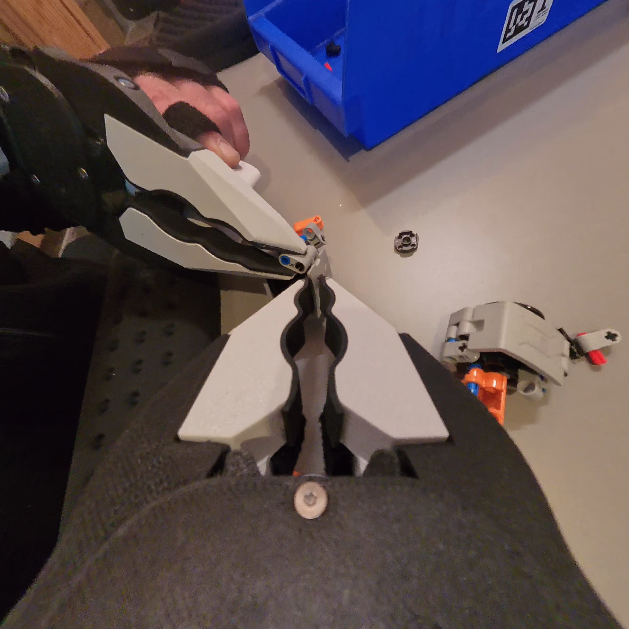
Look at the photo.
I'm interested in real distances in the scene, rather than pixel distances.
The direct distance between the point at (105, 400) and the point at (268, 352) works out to 17.1 centimeters.
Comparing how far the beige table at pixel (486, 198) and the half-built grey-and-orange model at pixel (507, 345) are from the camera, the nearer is the half-built grey-and-orange model.
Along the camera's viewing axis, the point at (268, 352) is 8.7 centimeters out.
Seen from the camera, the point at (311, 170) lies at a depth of 24.4 centimeters.
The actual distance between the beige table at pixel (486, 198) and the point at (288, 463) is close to 21.0 centimeters.
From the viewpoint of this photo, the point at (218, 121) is 17.2 centimeters away.
